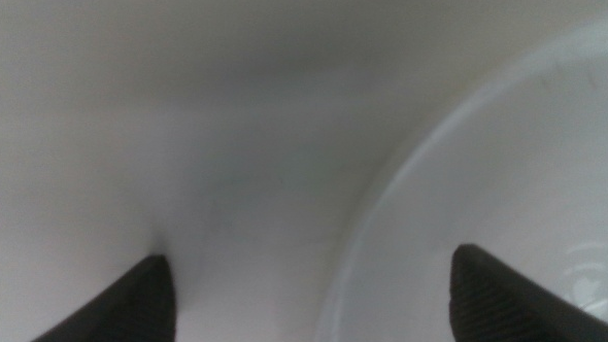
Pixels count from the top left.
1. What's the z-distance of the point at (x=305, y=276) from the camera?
It's roughly 124 millimetres from the lens.
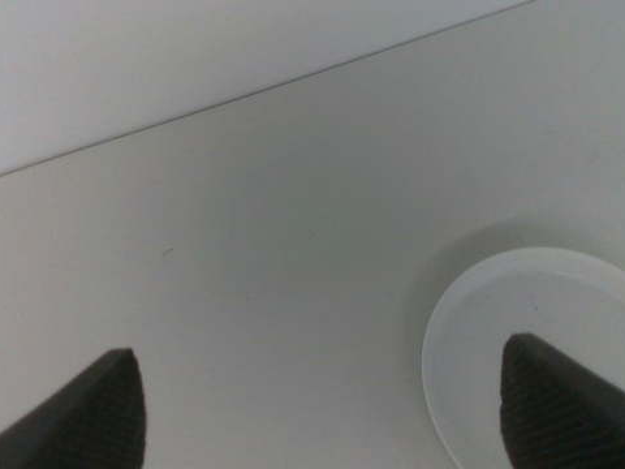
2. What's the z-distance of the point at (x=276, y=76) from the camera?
It's roughly 524 millimetres from the lens.
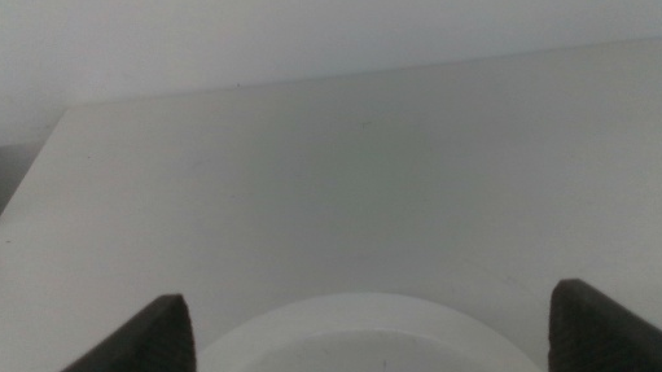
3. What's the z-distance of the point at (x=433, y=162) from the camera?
It's roughly 480 millimetres from the lens.
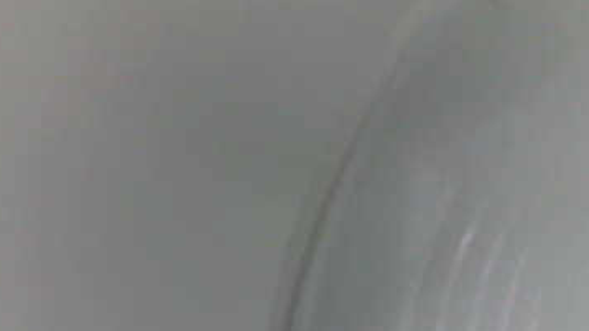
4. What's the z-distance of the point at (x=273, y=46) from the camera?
It's roughly 273 millimetres from the lens.
